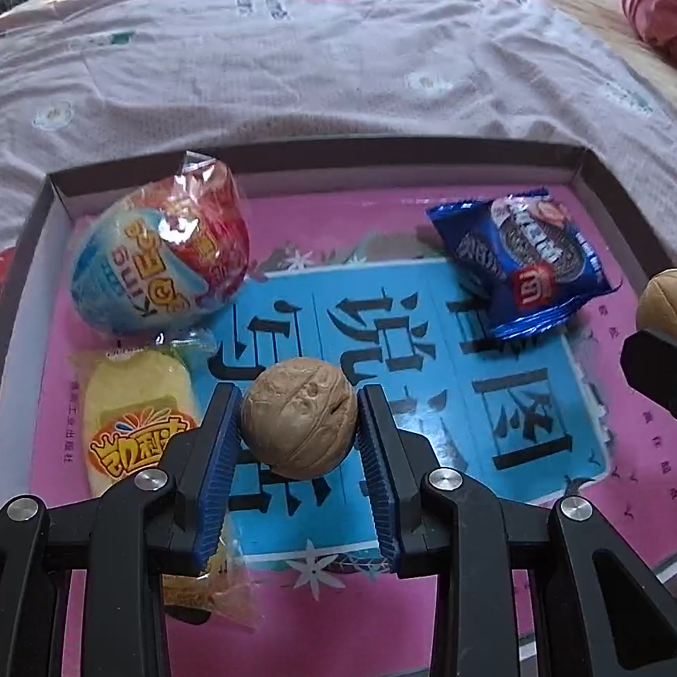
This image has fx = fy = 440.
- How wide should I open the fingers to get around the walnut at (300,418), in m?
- about 0.030 metres
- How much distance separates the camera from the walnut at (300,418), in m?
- about 0.103 metres
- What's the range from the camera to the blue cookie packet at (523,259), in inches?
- about 6.5 inches
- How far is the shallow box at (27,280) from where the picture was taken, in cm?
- about 16.3 centimetres
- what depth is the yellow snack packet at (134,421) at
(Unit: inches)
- about 4.8 inches
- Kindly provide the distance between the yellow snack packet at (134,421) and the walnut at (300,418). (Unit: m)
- about 0.056 metres
